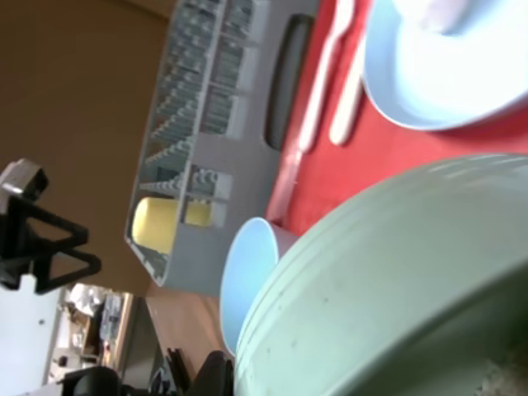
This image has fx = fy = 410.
Relative to the end effector, the plate at <455, 79> falls on the right.
Relative to the end effector, the yellow cup at <152, 226> falls on the left.
Ignoring sideways offset, the plate at <455, 79> is ahead of the fingertips along the tool axis by 17 cm.
